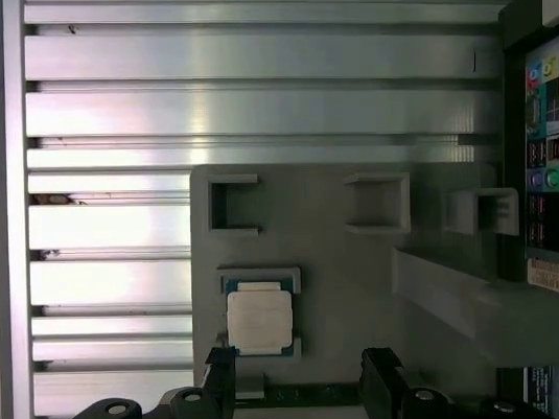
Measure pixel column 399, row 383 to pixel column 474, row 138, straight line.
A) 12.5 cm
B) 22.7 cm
B)
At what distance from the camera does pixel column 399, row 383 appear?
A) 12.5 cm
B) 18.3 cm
A)
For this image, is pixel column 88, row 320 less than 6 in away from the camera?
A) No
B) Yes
A)
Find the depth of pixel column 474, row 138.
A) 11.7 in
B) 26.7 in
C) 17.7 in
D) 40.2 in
A)
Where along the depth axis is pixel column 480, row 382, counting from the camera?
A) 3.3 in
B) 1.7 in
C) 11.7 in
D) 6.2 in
C)
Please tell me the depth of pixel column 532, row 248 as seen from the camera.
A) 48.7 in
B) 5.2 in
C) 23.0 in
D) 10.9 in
D)
